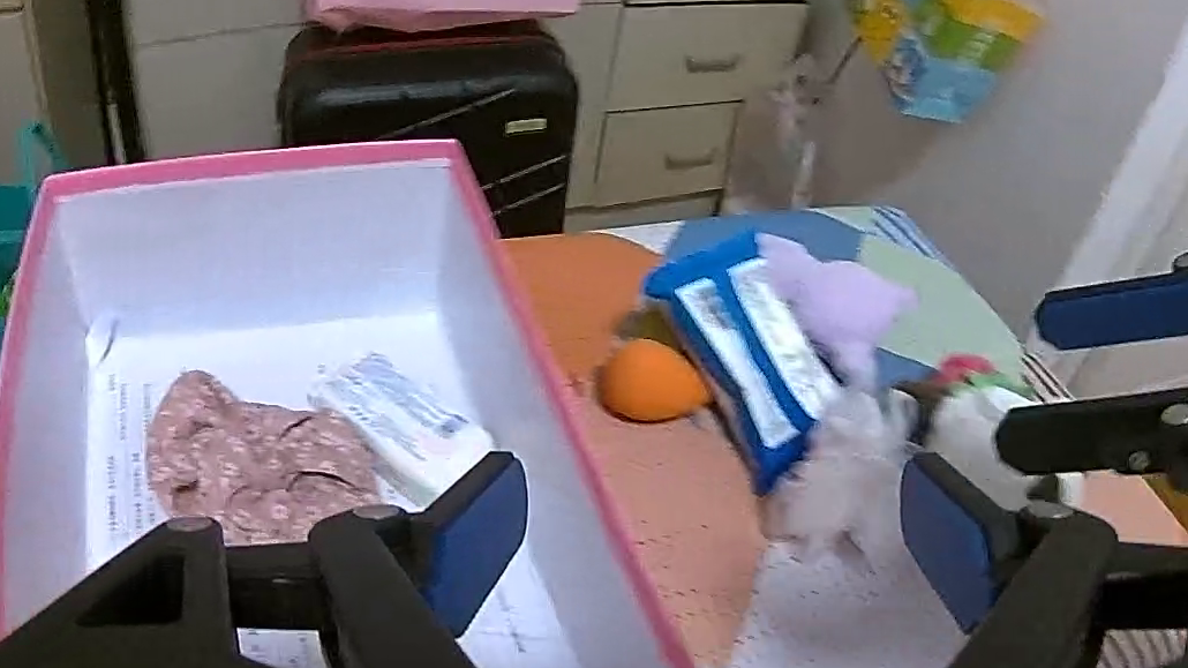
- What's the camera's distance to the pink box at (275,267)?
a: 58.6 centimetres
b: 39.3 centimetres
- b
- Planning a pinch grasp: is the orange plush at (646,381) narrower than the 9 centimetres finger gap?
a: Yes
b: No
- a
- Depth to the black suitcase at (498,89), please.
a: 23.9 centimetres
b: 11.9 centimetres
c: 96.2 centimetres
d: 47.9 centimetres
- c
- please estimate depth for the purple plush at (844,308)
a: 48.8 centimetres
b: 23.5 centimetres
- a
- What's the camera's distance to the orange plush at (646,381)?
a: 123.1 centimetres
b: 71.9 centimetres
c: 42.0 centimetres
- c
